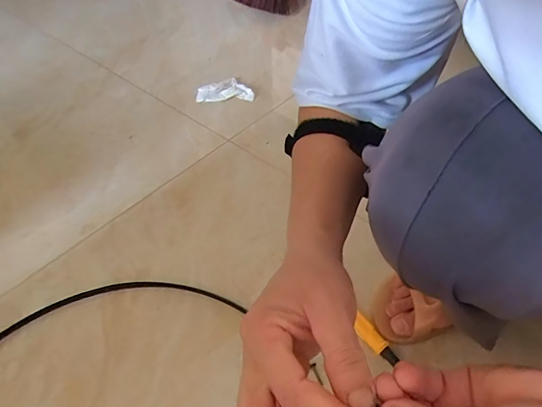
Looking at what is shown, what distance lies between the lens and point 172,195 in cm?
63.6

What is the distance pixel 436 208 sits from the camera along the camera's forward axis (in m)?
0.182

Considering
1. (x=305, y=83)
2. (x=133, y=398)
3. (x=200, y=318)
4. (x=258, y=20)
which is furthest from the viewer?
(x=258, y=20)

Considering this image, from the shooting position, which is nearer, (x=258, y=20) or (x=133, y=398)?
(x=133, y=398)

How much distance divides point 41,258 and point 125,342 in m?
0.198

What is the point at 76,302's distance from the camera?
50.7 cm

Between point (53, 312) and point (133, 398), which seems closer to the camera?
point (133, 398)

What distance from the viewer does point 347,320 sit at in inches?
8.16

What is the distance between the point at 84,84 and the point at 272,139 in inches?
19.23

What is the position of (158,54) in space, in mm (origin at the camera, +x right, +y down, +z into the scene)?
(-274, -362, 935)

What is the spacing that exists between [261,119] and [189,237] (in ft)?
0.999

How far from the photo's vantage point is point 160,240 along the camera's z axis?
0.573 meters

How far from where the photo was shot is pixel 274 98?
2.616 feet

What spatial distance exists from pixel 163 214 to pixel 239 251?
0.475ft

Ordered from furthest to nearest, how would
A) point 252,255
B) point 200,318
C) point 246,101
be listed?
point 246,101
point 252,255
point 200,318

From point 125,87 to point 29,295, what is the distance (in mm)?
499

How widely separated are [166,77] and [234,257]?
527 mm

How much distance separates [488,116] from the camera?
0.581 feet

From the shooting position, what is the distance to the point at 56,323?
0.489 metres

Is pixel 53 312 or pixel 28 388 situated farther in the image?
pixel 53 312

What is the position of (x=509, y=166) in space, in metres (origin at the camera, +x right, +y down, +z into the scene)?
(0.104, -0.016, 0.168)

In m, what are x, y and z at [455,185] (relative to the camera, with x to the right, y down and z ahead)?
(0.085, -0.008, 0.176)

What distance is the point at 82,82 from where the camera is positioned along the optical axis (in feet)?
2.903
